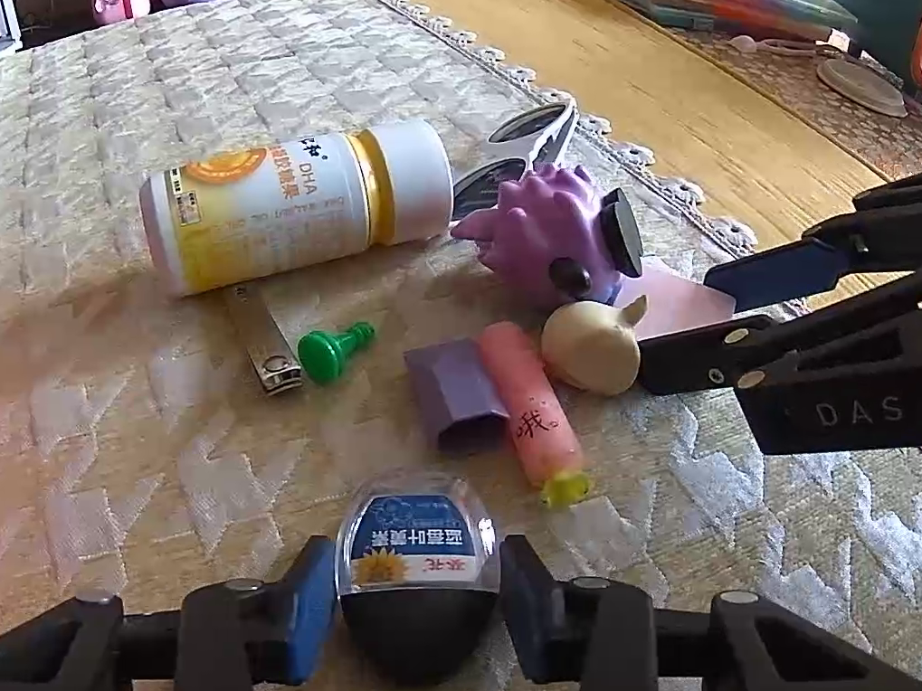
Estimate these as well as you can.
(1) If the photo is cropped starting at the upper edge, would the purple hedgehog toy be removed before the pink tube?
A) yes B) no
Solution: A
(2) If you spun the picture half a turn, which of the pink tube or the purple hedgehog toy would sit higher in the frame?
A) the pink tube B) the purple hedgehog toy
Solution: A
